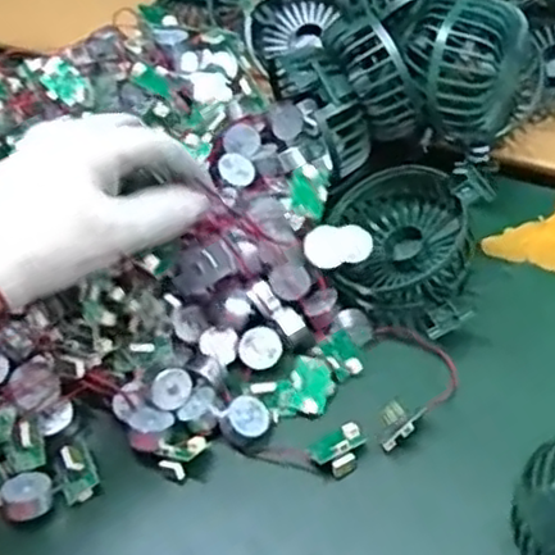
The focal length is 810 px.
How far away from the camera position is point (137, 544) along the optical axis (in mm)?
471

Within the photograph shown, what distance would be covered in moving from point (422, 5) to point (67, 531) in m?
0.375

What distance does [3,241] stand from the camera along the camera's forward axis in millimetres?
392

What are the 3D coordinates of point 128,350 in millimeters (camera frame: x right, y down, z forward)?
(-80, 40, 475)

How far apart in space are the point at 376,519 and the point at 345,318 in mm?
114

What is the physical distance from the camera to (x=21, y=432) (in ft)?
1.501

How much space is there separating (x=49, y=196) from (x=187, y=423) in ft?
0.471

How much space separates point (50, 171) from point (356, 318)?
0.187 meters

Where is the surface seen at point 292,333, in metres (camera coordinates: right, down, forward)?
(0.011, 0.033, 0.483)

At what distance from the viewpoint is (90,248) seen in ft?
1.289

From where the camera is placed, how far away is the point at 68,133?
0.407 m

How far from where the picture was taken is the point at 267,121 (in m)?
0.548

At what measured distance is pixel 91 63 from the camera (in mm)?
557

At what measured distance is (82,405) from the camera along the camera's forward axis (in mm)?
487

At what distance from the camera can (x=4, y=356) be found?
0.493 metres

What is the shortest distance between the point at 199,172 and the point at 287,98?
6.24 inches

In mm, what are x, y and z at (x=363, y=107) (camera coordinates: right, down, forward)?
(54, -107, 503)
